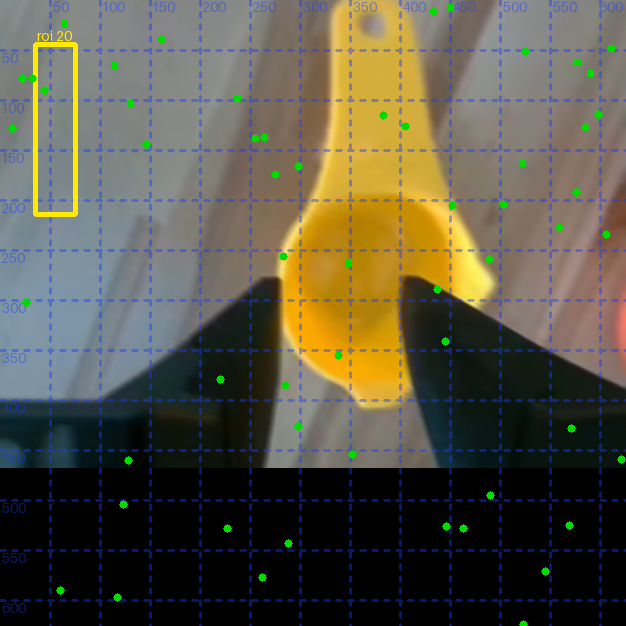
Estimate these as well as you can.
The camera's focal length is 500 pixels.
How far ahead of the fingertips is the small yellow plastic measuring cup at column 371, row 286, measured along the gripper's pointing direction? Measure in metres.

0.082 metres

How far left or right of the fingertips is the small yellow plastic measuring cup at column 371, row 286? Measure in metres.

right by 0.017 metres

